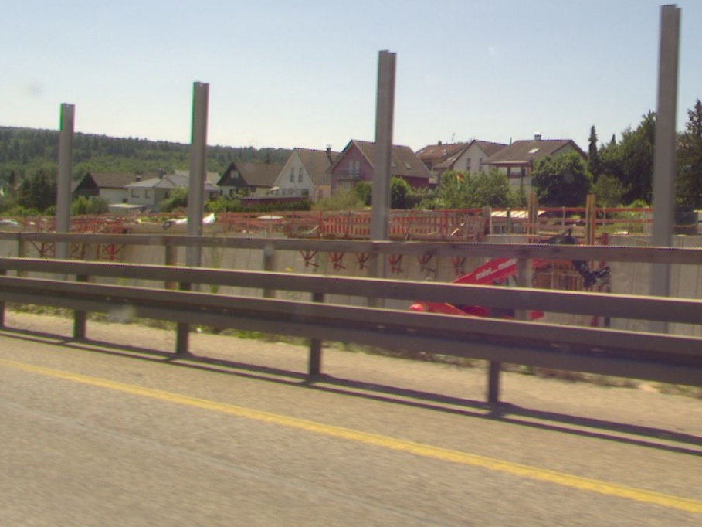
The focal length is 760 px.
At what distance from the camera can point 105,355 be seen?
874 centimetres

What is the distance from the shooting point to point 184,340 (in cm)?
874

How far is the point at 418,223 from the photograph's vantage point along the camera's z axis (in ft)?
118

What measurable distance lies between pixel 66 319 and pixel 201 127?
18.5 ft

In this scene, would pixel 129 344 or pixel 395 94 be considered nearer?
pixel 129 344

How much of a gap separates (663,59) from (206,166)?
32.6ft

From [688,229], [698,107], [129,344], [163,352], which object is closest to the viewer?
[163,352]

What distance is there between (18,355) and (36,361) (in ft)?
1.49

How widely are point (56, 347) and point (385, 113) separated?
6022 millimetres

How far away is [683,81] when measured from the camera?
942 cm

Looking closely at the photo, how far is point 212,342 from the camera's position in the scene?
9.46m

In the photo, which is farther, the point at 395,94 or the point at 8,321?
the point at 395,94

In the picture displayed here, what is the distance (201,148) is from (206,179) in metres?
0.63

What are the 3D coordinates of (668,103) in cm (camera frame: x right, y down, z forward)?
(417, -202, 934)

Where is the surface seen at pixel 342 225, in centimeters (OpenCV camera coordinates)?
(-33, -205, 4215)

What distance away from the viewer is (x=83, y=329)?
1011 centimetres

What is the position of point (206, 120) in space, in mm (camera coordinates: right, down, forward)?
(-2882, -2869, 16362)

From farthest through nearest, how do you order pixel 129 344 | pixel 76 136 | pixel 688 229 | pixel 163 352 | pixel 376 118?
pixel 688 229
pixel 76 136
pixel 376 118
pixel 129 344
pixel 163 352

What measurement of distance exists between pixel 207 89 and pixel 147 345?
817 cm

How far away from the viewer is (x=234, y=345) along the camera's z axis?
30.1 ft

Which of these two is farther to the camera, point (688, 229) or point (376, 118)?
point (688, 229)

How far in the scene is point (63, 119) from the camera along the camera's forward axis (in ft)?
64.5

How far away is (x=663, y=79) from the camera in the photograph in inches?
368
